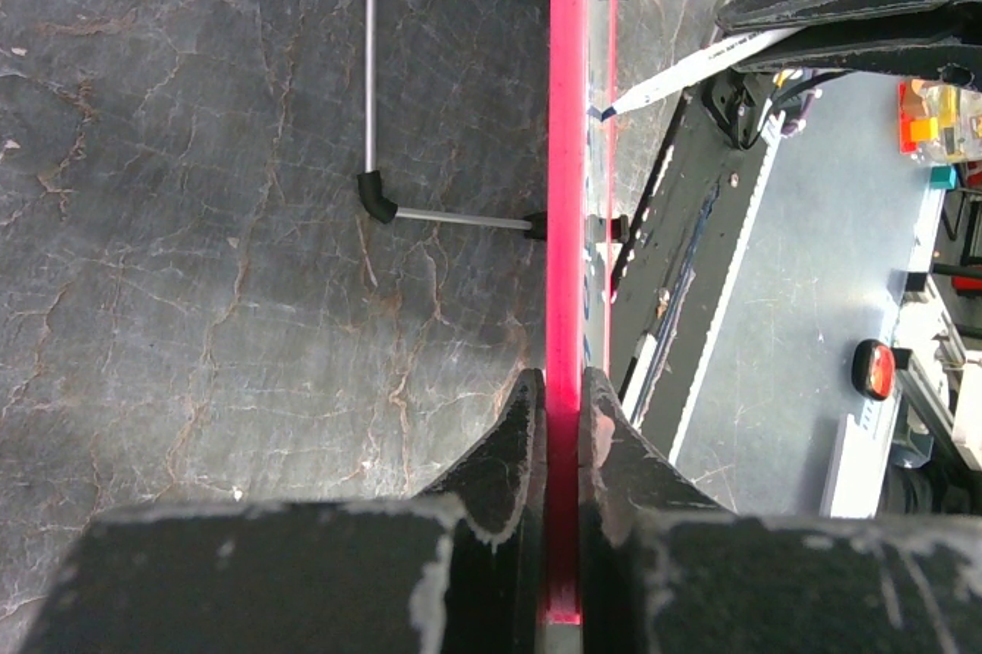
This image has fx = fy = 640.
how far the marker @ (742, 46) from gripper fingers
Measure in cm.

15.3 cm

